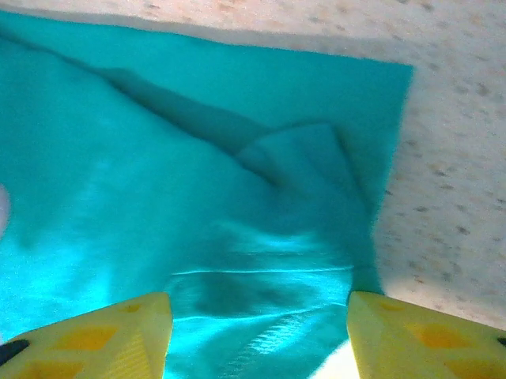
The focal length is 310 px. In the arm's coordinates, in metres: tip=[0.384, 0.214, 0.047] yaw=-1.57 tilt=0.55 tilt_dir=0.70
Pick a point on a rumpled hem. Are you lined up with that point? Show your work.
Rumpled hem: pixel (261, 293)
Where the gripper would land: (269, 296)
Error right in the image ≈ -0.003 m
Error up in the image ≈ 0.000 m
Image right, in the arm's axes = (cos(yaw), sin(yaw)) = (cos(-1.57), sin(-1.57)) = (0.001, -1.000)
Image up, in the arm's axes = (-sin(yaw), cos(yaw)) = (1.000, 0.001)
Move = error right · image right + error up · image up = -0.003 · (0.001, -1.000) + 0.000 · (1.000, 0.001) = (0.000, 0.003) m
Goal = tip + move = (0.384, 0.214) + (0.000, 0.003) = (0.384, 0.217) m
Distance to move = √(0.000² + 0.003²) = 0.003 m
Lined up (within 0.02 m)? 0.003 < 0.02, so yes
